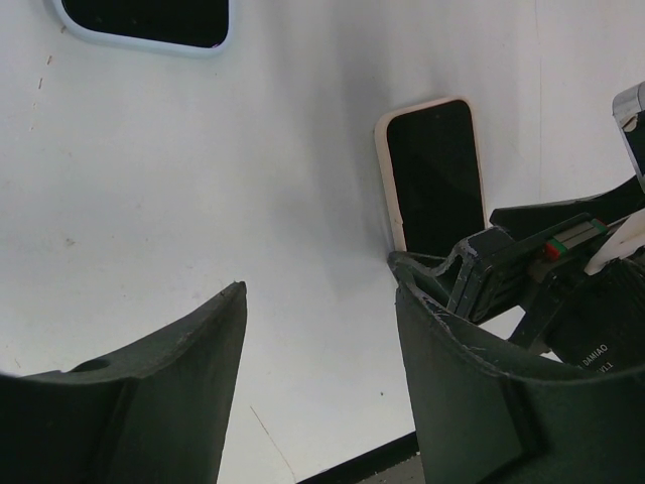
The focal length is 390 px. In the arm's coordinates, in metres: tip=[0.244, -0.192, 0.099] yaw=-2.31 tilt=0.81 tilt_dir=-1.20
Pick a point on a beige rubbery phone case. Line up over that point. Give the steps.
Beige rubbery phone case: at (381, 126)
Going straight down, the gripper lands at: (254, 246)
Offset right in the picture ~ 0.082 m
Offset up in the picture ~ 0.069 m
Picture right, in the arm's axes = (cos(yaw), sin(yaw)) = (cos(-2.31), sin(-2.31)) = (-0.674, -0.739)
Picture up, in the arm's axes = (-sin(yaw), cos(yaw)) = (0.739, -0.674)
Move = offset right * picture right + offset up * picture up = 0.082 * (-0.674, -0.739) + 0.069 * (0.739, -0.674) = (-0.004, -0.107) m
Goal = tip + move = (0.244, -0.192) + (-0.004, -0.107) = (0.240, -0.299) m
Length of the move = sqrt((-0.004)**2 + (-0.107)**2) = 0.107 m
Lined up already (within 0.02 m)? 0.107 >= 0.02, so no
